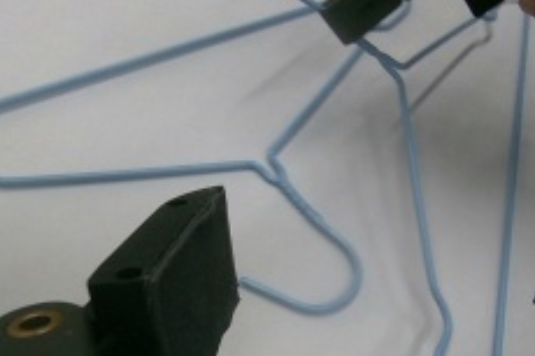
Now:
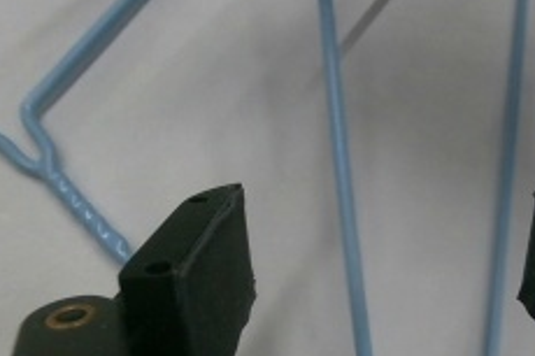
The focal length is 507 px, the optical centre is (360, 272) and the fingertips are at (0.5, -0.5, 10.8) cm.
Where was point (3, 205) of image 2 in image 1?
[260, 199]
